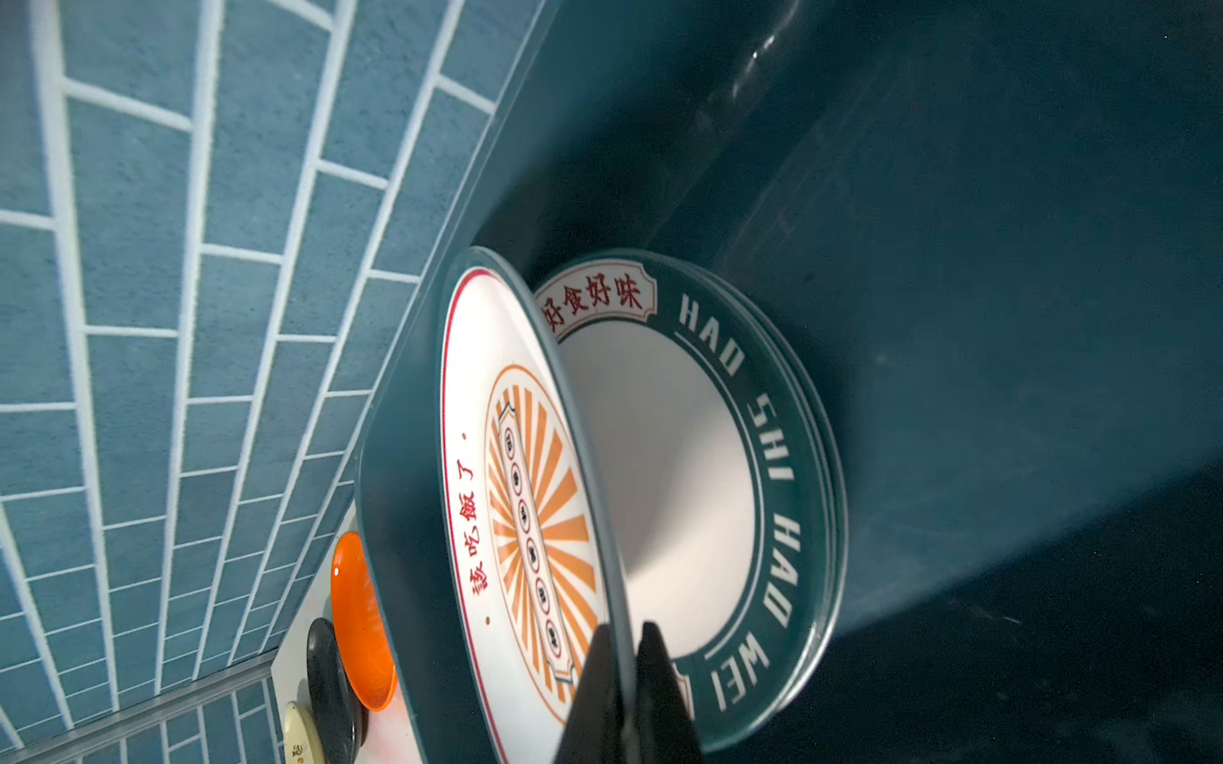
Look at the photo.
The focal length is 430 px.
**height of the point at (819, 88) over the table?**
about 0.000 m

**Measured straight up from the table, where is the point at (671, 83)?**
about 0.025 m

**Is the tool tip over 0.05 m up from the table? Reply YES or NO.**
YES

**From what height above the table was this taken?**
about 0.157 m

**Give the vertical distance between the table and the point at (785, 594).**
about 0.031 m

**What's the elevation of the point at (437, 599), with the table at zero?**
about 0.044 m

